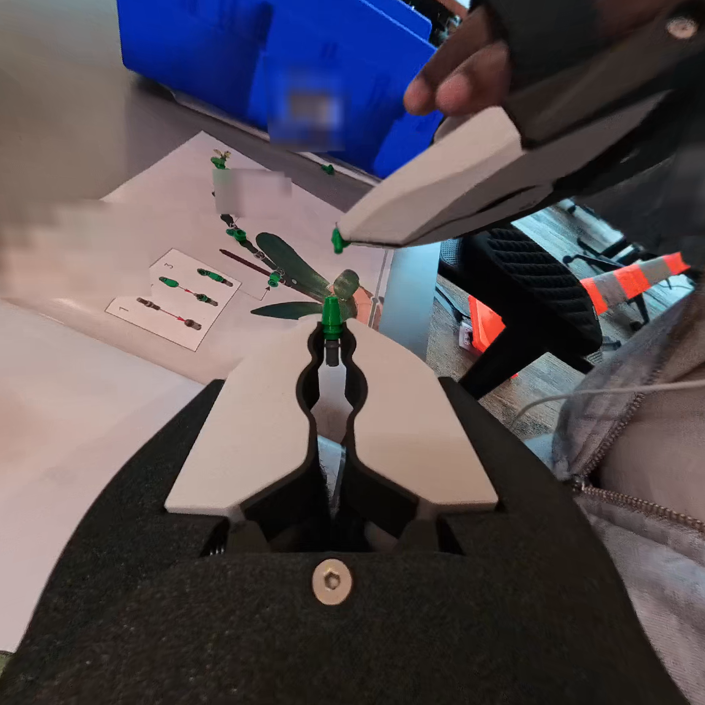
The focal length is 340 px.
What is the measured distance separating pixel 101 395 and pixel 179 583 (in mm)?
112

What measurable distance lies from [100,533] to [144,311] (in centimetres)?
12.4

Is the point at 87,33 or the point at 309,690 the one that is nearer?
the point at 309,690

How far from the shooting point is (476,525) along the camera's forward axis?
0.06 meters

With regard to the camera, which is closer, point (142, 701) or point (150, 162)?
point (142, 701)

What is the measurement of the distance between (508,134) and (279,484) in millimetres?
100

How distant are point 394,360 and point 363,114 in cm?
25.9

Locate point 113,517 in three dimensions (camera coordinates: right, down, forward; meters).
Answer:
(-0.044, 0.030, 0.060)

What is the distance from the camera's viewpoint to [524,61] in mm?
95

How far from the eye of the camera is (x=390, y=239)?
110mm

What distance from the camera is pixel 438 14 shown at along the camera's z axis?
1.31 metres

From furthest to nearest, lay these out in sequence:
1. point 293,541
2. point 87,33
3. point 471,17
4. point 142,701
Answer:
point 87,33 > point 293,541 > point 471,17 > point 142,701

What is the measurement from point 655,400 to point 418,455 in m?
0.17

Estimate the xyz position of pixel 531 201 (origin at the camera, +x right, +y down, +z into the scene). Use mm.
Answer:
(69, -59, 137)

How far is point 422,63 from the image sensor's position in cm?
24.7

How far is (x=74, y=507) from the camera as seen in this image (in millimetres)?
110

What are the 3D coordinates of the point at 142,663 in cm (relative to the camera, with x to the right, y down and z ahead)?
(-2.6, 3.9, 4.2)

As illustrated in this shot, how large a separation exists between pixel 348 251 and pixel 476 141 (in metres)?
0.17

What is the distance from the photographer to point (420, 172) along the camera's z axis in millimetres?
96

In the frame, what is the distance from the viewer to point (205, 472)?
69 millimetres

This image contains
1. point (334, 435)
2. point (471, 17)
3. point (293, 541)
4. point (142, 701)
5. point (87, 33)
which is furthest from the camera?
point (87, 33)

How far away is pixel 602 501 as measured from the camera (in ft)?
0.59

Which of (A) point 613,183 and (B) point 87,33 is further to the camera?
(B) point 87,33
